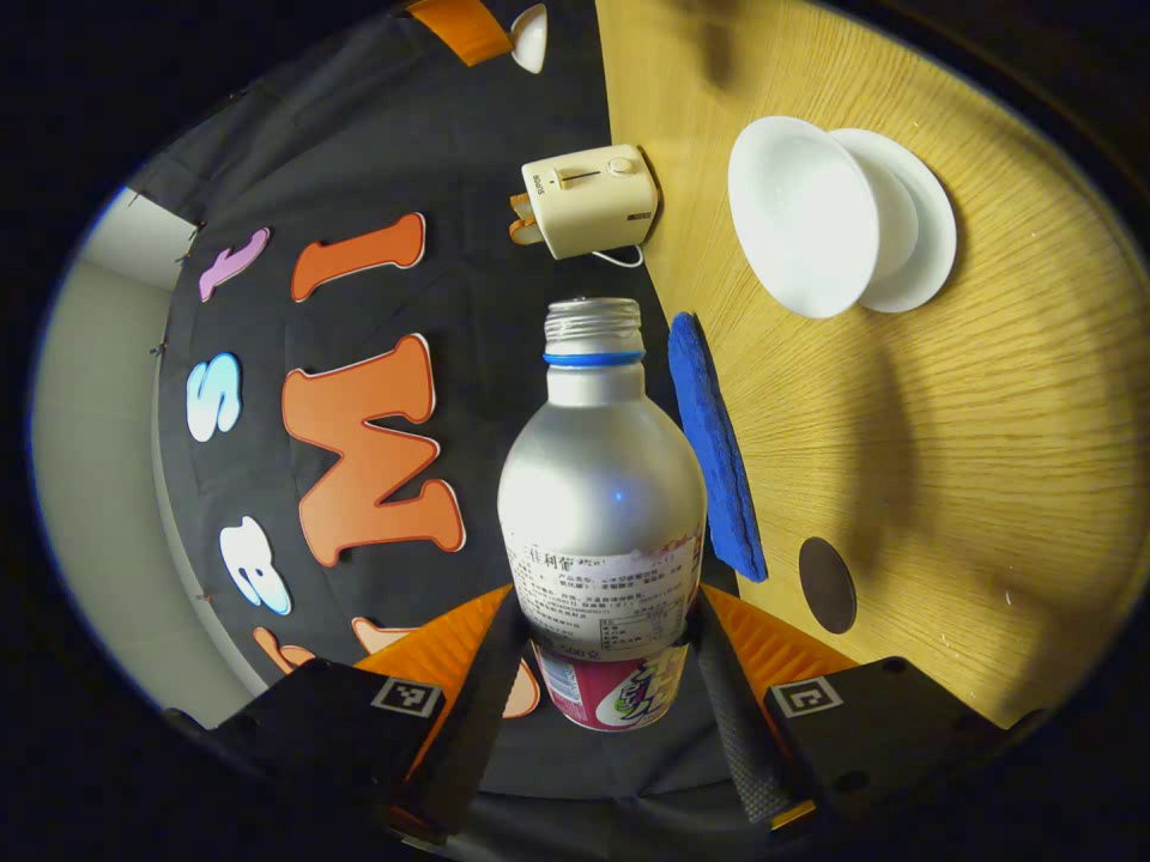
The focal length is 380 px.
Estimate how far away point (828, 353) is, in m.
0.183
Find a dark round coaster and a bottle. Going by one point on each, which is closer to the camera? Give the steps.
Dark round coaster: at (822, 566), depth ≈ 23.9 cm
Bottle: at (604, 495), depth ≈ 8.2 cm
Comparison: 8.2 < 23.9
Answer: bottle
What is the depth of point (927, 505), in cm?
12.3
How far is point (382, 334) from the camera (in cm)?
50.1
